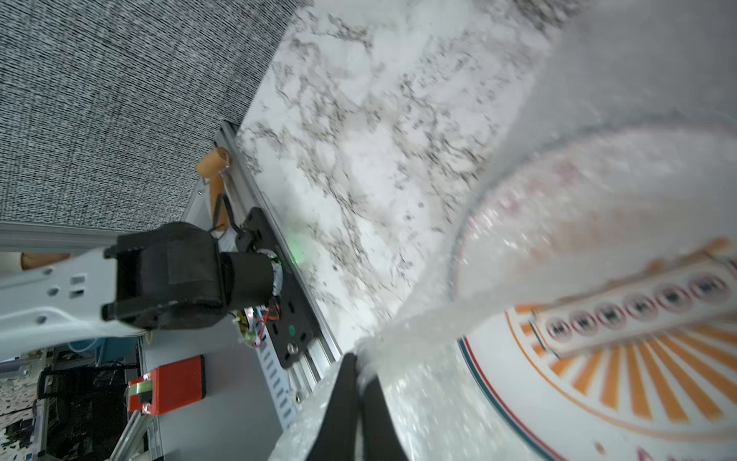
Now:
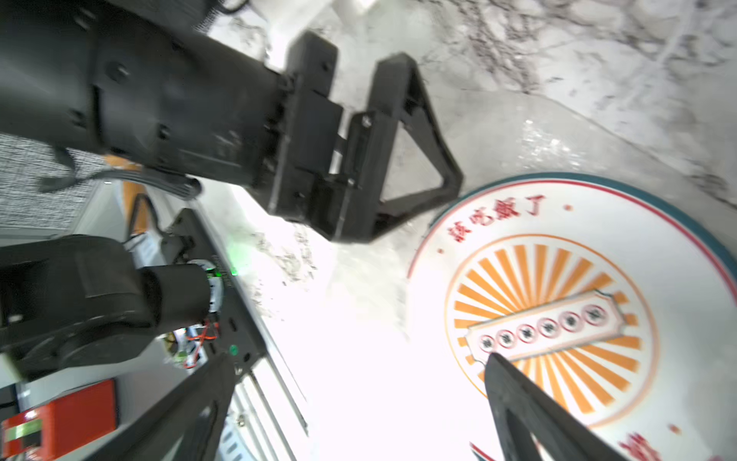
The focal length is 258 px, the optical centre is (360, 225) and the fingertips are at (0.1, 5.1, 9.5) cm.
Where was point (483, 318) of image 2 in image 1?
[552, 301]
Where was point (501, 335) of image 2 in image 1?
[576, 320]
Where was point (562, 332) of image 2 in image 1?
[660, 313]
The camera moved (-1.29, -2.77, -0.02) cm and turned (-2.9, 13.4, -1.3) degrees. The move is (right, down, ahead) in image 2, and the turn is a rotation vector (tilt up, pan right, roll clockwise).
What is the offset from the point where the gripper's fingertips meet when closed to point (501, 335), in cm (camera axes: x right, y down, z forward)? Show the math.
Match in image 1: (576, 320)
Lens distortion: small
Corrected for the turn = (576, 320) rotated by (2.9, -13.4, 1.3) degrees = (485, 297)
Shift in y = 297 - 335 = -38 px
Pixels from centre = 297 - 225 = 72 px
Depth = (focal length × move down - pixels from centre × move ahead) / shift = (258 × (-2.77) - 72 × (-0.02)) / (-38) = (-714.66 - (-1.44)) / (-38) = -713.22 / (-38) = 18.8 cm
Right of the camera ≈ 10.3 cm
Down from the camera ≈ 7.5 cm
Offset = (right, down, depth) - fingertips = (10.3, 7.5, 18.8) - (0.1, 5.1, 9.5) = (10.2, 2.4, 9.3) cm
Is that point where the fingertips would close? no
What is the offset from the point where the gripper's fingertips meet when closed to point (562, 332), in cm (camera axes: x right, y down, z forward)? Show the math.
Match in image 1: (660, 313)
Lens distortion: small
Corrected for the turn = (660, 313) rotated by (2.9, -13.4, 1.3) degrees = (543, 288)
Shift in y = 288 - 332 = -44 px
Pixels from centre = 288 - 225 = 63 px
Depth = (focal length × move down - pixels from centre × move ahead) / shift = (258 × (-2.77) - 63 × (-0.02)) / (-44) = (-714.66 - (-1.26)) / (-44) = -713.4 / (-44) = 16.2 cm
Right of the camera ≈ 12.7 cm
Down from the camera ≈ 6.3 cm
Offset = (right, down, depth) - fingertips = (12.7, 6.3, 16.2) - (0.1, 5.1, 9.5) = (12.6, 1.2, 6.7) cm
Is that point where the fingertips would close? no
